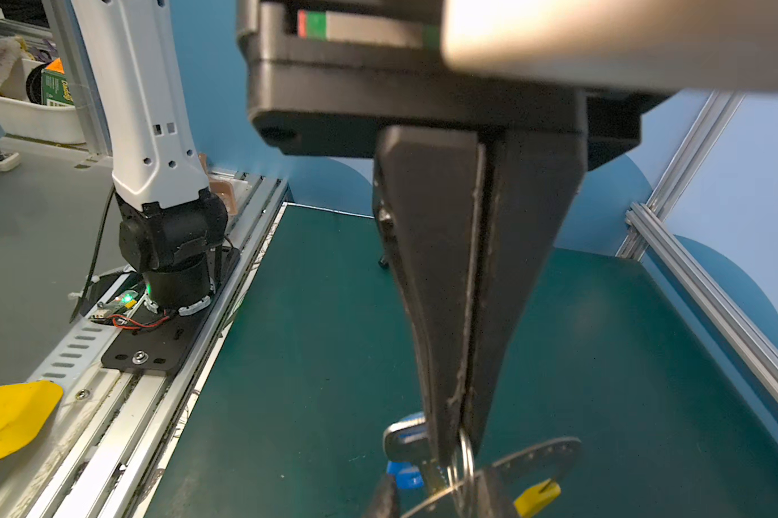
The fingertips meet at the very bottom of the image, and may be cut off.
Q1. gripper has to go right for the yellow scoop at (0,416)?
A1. No

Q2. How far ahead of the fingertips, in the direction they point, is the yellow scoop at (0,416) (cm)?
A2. 16.7

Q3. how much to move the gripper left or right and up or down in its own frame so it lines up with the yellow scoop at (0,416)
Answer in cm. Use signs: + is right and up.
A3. (-35.5, -14.7)

